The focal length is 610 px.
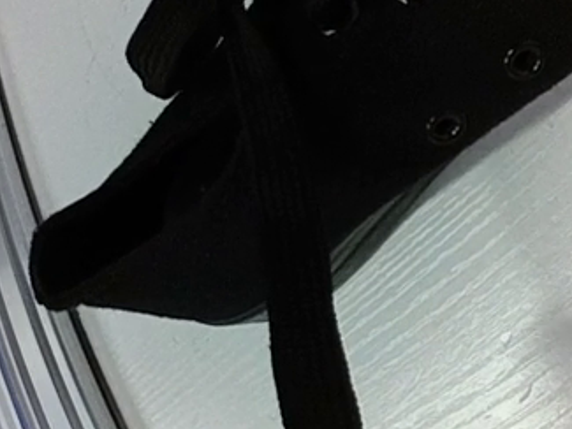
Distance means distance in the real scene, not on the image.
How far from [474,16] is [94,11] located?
0.701 ft

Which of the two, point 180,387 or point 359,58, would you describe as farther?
point 180,387

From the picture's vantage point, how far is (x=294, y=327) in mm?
94

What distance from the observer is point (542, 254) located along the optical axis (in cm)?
13.8

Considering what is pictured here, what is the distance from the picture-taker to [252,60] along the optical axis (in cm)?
11.2

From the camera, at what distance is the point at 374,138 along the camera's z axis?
0.374 ft

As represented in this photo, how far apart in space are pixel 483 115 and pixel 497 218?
0.045 meters

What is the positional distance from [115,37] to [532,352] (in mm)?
209

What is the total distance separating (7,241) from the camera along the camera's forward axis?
0.945 ft

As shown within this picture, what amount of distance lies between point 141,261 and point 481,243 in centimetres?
8.3

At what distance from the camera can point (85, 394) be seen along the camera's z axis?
0.246m

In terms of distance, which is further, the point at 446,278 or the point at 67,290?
the point at 446,278

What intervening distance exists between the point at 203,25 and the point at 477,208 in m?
0.082

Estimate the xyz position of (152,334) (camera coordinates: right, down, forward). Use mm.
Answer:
(-52, 47, 230)

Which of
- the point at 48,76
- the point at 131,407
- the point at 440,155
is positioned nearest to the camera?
the point at 440,155

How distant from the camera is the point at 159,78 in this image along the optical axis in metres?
0.131

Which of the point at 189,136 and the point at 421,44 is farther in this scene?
the point at 189,136

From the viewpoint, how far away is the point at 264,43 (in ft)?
0.374

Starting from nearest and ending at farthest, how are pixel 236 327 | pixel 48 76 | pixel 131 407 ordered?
pixel 236 327 < pixel 131 407 < pixel 48 76

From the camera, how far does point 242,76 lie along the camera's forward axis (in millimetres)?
112

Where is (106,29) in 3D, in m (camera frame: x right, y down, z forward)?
(-0.082, -0.082, 0.257)

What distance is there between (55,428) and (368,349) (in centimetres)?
16.9

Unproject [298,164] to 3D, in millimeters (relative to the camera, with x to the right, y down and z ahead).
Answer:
(2, -9, 103)
